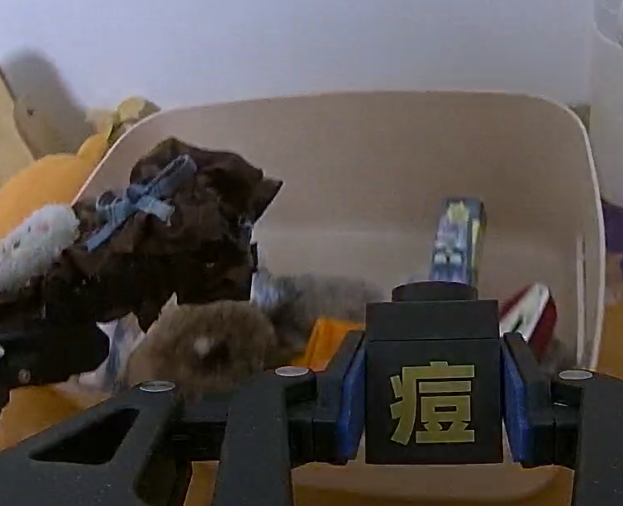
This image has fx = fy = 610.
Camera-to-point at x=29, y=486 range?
2.4 in

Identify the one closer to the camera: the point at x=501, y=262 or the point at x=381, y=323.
the point at x=381, y=323

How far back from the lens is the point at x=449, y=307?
4.2 in

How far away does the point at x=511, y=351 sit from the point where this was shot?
4.1 in

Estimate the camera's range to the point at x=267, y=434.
3.0 in

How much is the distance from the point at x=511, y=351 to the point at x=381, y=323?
1.0 in

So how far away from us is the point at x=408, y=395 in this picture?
4.1 in

